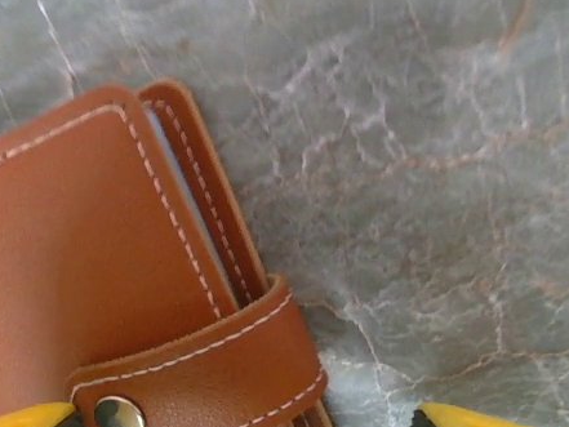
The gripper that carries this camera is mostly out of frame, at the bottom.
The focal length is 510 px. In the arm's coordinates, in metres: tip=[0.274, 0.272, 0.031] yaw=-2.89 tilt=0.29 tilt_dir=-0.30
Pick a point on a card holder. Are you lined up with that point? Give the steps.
Card holder: at (45, 279)
Where the gripper would land: (245, 425)
Gap right in the picture: about -0.034 m
Gap up in the picture: about 0.027 m
Picture right, in the arm's axes = (cos(yaw), sin(yaw)) = (cos(-2.89), sin(-2.89)) = (-0.969, -0.249)
Picture up, in the arm's axes = (-sin(yaw), cos(yaw)) = (0.249, -0.969)
Move = gap right * picture right + gap up * picture up = -0.034 * (-0.969, -0.249) + 0.027 * (0.249, -0.969) = (0.040, -0.018) m
Goal = tip + move = (0.274, 0.272) + (0.040, -0.018) = (0.314, 0.254) m
Distance to move = sqrt(0.040^2 + (-0.018)^2) = 0.044 m
Lined up (within 0.02 m)? 0.044 >= 0.02, so no
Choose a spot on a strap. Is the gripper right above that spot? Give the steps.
Strap: at (199, 376)
Where the gripper would land: (245, 425)
Gap right in the picture: about -0.005 m
Gap up in the picture: about 0.015 m
Picture right, in the arm's axes = (cos(yaw), sin(yaw)) = (cos(-2.89), sin(-2.89)) = (-0.969, -0.249)
Picture up, in the arm's axes = (-sin(yaw), cos(yaw)) = (0.249, -0.969)
Move = gap right * picture right + gap up * picture up = -0.005 * (-0.969, -0.249) + 0.015 * (0.249, -0.969) = (0.009, -0.013) m
Goal = tip + move = (0.274, 0.272) + (0.009, -0.013) = (0.283, 0.259) m
Distance to move = sqrt(0.009^2 + (-0.013)^2) = 0.016 m
Lined up (within 0.02 m)? 0.016 < 0.02, so yes
